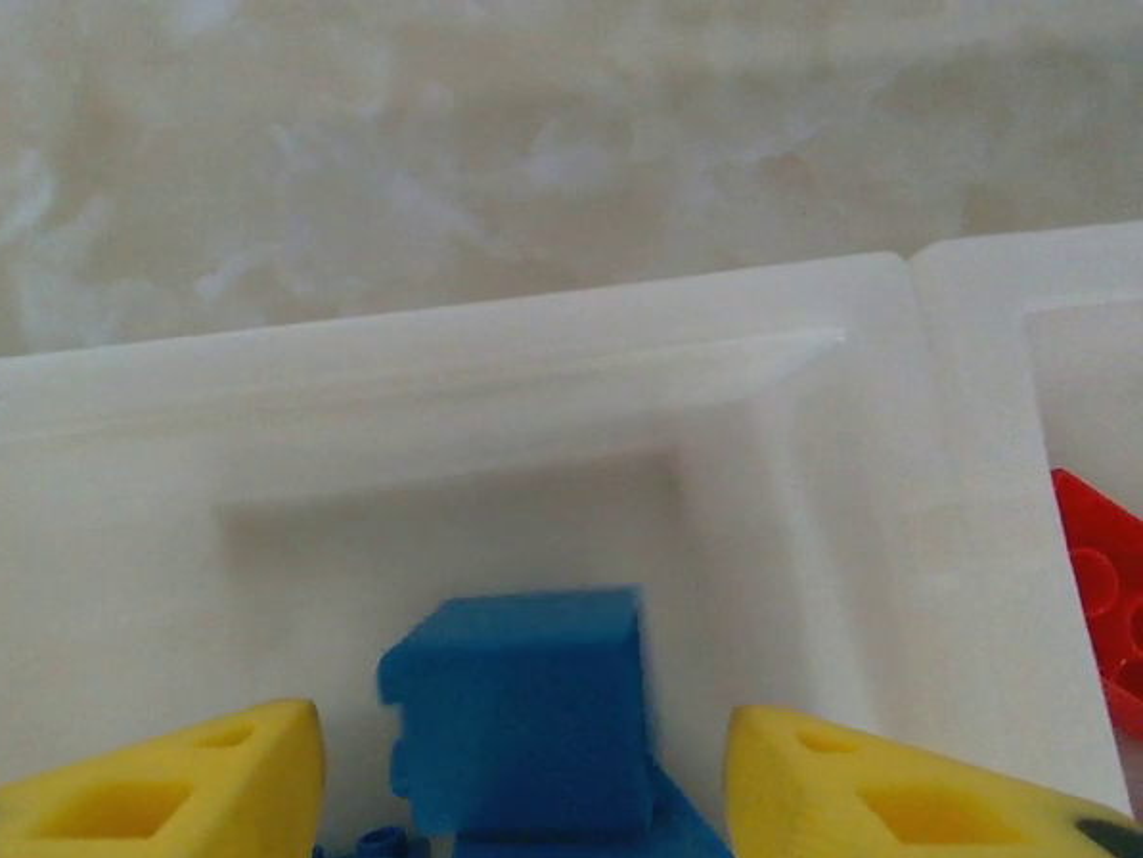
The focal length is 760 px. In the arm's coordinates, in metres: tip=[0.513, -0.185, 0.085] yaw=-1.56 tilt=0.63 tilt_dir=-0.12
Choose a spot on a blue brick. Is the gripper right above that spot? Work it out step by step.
Blue brick: pixel (521, 709)
Spot straight below the gripper: (511, 715)
Offset right in the image ≈ 0.002 m
Offset up in the image ≈ 0.001 m
Image right, in the arm's axes = (cos(yaw), sin(yaw)) = (cos(-1.56), sin(-1.56)) = (0.011, -1.000)
Image up, in the arm's axes = (-sin(yaw), cos(yaw)) = (1.000, 0.011)
Move = offset right * image right + offset up * image up = 0.002 * (0.011, -1.000) + 0.001 * (1.000, 0.011) = (0.001, -0.002) m
New position = tip + move = (0.513, -0.185) + (0.001, -0.002) = (0.514, -0.187) m
Length of the move = sqrt(0.001^2 + (-0.002)^2) = 0.002 m
Lined up (within 0.02 m)? 0.002 < 0.02, so yes
